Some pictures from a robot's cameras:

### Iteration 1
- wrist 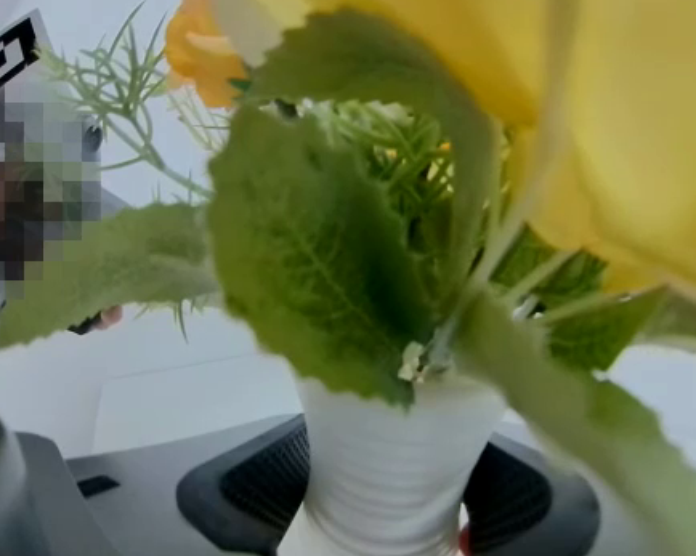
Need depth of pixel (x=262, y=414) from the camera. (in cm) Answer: 31.7 centimeters
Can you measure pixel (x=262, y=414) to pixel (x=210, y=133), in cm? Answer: 49.0 centimeters
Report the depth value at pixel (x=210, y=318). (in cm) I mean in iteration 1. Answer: 45.5 centimeters
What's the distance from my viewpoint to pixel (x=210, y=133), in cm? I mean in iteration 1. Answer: 40.4 centimeters

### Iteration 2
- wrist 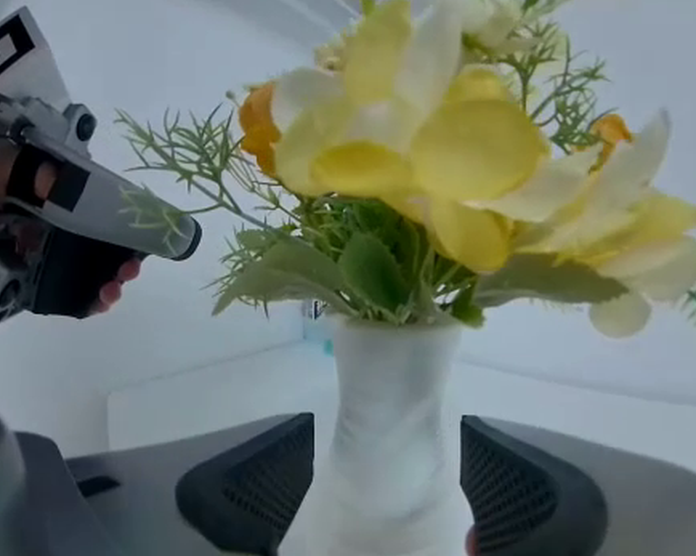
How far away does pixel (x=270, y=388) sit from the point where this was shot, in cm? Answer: 39.8 centimeters
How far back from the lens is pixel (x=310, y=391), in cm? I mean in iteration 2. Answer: 38.6 centimeters
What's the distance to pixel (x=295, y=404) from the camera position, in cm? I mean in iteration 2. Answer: 34.8 centimeters
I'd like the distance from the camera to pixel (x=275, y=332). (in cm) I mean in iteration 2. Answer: 58.5 centimeters
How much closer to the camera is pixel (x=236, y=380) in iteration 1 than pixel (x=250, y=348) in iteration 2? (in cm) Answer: 14.0 centimeters
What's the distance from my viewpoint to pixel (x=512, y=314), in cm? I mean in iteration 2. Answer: 39.5 centimeters
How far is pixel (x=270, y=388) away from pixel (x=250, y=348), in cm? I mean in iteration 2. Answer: 17.1 centimeters
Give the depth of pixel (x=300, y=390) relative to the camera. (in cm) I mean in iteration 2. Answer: 39.1 centimeters
